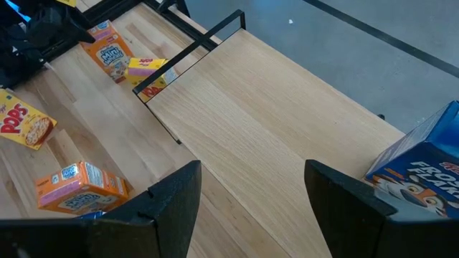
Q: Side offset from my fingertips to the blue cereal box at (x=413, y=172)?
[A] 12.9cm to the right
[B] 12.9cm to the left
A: [A]
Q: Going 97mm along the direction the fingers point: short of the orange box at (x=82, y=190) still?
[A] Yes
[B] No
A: [A]
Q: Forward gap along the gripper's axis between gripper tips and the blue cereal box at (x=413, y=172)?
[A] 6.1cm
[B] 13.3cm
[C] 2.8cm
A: [A]
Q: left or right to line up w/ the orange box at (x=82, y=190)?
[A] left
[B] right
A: [A]
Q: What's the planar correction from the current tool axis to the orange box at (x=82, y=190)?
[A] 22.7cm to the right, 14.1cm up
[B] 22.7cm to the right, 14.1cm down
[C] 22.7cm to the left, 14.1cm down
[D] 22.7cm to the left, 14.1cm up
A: [C]
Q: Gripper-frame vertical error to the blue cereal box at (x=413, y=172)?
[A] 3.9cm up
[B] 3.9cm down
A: [B]
